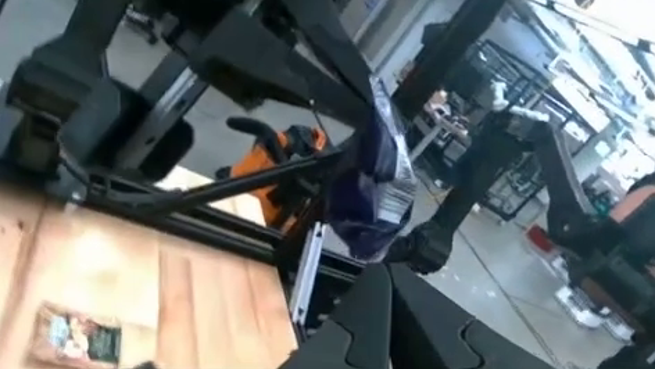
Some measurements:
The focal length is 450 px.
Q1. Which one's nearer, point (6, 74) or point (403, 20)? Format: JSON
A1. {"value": "point (6, 74)"}

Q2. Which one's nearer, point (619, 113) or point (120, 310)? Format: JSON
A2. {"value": "point (120, 310)"}

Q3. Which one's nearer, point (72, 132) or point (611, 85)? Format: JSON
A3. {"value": "point (72, 132)"}

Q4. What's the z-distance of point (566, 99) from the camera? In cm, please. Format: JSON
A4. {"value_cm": 484}

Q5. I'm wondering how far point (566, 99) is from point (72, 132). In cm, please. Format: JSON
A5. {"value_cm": 547}

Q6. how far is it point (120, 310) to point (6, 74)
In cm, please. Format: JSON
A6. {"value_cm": 224}

